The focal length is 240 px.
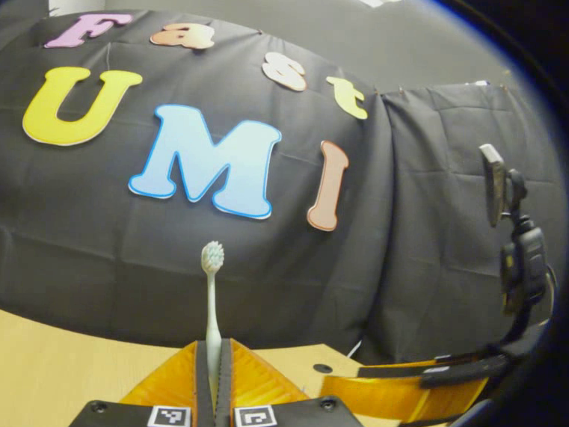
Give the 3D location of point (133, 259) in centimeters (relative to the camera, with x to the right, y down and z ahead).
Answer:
(-36.4, 12.5, 48.8)

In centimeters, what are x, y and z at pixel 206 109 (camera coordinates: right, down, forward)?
(-22.0, -38.1, 66.7)

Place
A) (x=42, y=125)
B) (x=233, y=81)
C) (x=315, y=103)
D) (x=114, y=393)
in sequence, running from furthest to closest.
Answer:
(x=315, y=103) → (x=233, y=81) → (x=42, y=125) → (x=114, y=393)

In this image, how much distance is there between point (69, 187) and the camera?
0.41m

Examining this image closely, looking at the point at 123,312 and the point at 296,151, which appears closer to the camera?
the point at 123,312

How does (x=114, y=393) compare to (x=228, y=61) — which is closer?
(x=114, y=393)

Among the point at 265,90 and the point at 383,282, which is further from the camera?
the point at 383,282

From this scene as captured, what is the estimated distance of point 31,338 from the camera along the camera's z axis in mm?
194

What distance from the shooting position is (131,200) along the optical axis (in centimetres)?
50.6

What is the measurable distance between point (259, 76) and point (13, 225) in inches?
39.62

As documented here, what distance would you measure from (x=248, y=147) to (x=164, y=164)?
10.44 inches

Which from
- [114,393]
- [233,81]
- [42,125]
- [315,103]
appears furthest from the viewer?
[315,103]

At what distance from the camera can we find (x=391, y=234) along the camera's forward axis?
1049 millimetres

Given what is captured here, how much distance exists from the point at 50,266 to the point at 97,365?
313mm

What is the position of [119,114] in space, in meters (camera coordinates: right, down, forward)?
(-0.436, -0.340, 0.507)

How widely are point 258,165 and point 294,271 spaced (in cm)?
39.4

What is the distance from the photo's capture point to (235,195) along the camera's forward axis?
26.19 inches

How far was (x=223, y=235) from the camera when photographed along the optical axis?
2.063ft

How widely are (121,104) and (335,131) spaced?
2.679 feet

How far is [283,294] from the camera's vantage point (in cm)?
72.4

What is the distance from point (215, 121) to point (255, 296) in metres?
0.62

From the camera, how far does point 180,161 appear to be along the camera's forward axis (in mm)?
596

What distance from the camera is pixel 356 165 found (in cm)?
101.5
